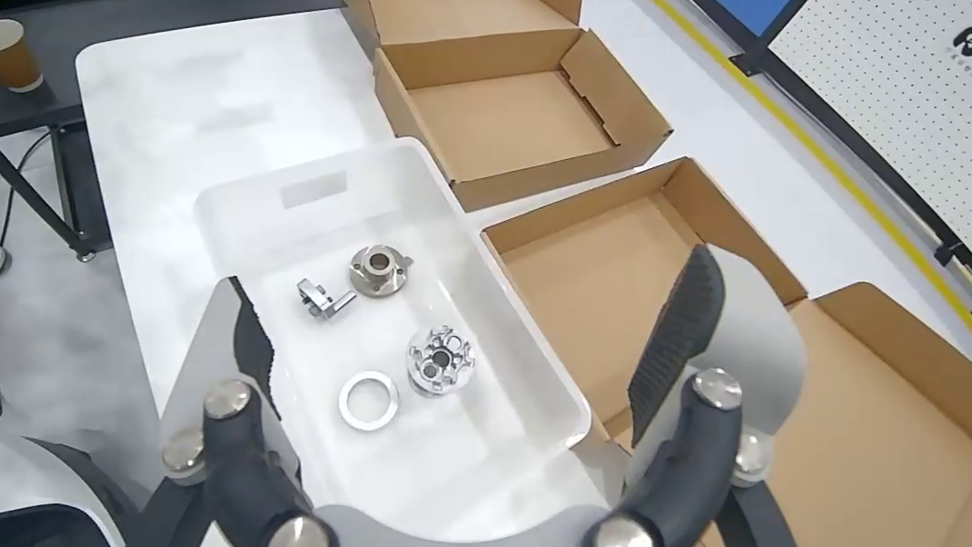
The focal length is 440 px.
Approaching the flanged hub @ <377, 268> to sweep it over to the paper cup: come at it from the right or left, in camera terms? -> right
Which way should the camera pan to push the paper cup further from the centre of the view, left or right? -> right
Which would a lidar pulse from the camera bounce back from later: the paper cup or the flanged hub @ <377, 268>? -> the paper cup
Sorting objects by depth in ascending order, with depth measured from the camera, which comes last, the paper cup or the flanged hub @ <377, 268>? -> the paper cup
